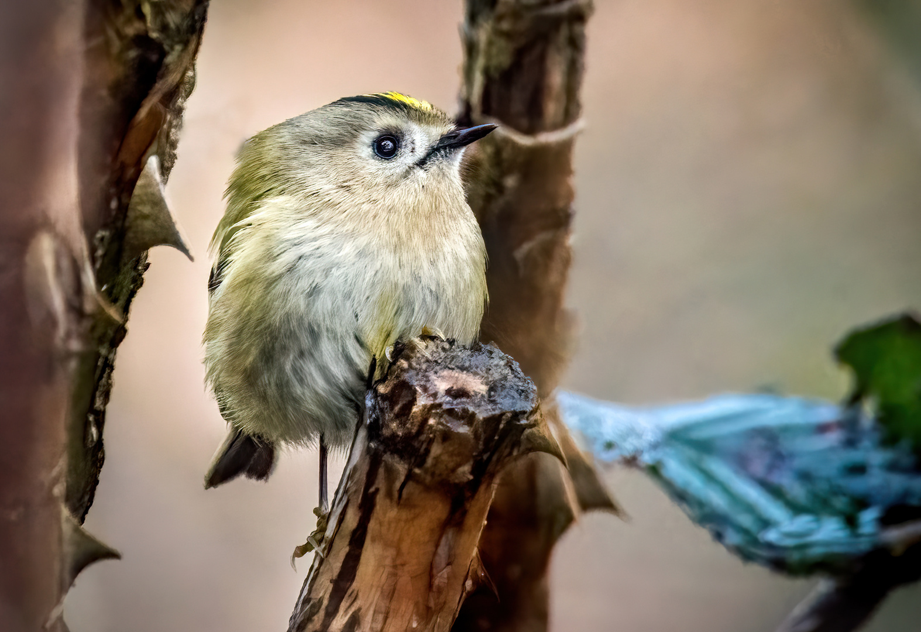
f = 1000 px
The small bird at (x=336, y=269) is roughly 2 inches across.
In the comparison between the small bird at (x=336, y=269) and the thorn at (x=49, y=285), the closer to the camera is the thorn.
